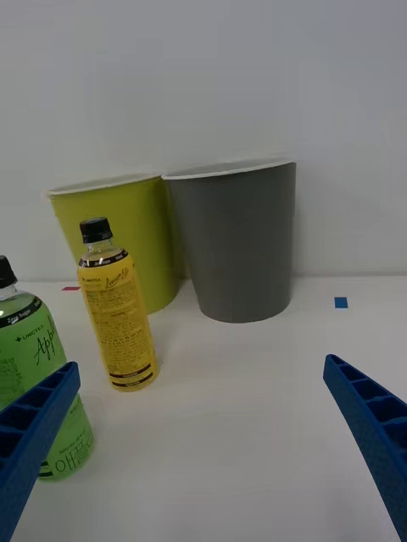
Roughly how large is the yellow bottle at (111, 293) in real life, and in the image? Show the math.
Real size ≈ 20.5 cm
Edges: (90, 220), (140, 388)
Apparent size = √((140 − 90)² + (388 − 220)²) = 175 px
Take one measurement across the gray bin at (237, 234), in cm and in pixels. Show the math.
Real size ≈ 16.1 cm
Edges: (185, 247), (292, 237)
Apparent size = √((292 − 185)² + (247 − 237)²) = 107 px
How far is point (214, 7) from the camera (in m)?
0.505
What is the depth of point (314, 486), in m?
0.264
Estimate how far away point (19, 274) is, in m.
0.841
